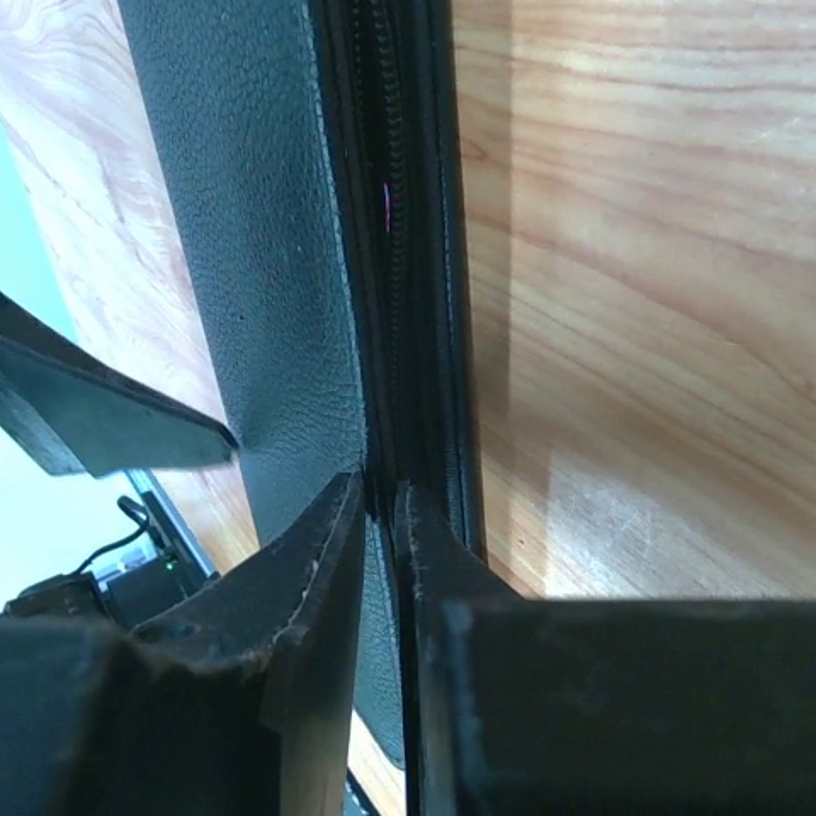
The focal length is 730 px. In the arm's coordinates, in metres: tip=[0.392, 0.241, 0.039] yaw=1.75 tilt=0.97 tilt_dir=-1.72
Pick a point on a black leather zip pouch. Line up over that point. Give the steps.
Black leather zip pouch: at (298, 89)
Spot straight below the gripper: (387, 488)
Offset right in the image ≈ -0.037 m
Offset up in the image ≈ 0.071 m
Image right, in the arm's axes = (cos(yaw), sin(yaw)) = (cos(1.75), sin(1.75)) = (-0.178, 0.984)
Image up, in the arm's axes = (-sin(yaw), cos(yaw)) = (-0.984, -0.178)
Move = offset right × image right + offset up × image up = -0.037 × (-0.178, 0.984) + 0.071 × (-0.984, -0.178) = (-0.063, -0.049) m
Goal = tip + move = (0.392, 0.241) + (-0.063, -0.049) = (0.329, 0.192) m
Distance to move = √((-0.063)² + (-0.049)²) = 0.080 m
Lined up already (within 0.02 m)? 0.080 ≥ 0.02, so no
